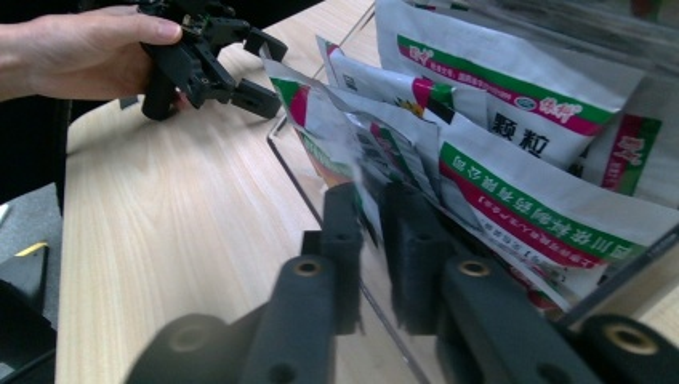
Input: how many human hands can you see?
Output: there's one hand, over at the upper left.
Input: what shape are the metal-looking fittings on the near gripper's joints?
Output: round, like small rings
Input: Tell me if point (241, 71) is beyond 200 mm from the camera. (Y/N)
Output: Y
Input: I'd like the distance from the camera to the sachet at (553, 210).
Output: 87 mm
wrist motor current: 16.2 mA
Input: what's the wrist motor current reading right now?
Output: the wrist motor current is 16.2 mA.
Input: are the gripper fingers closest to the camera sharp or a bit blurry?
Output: a bit blurry
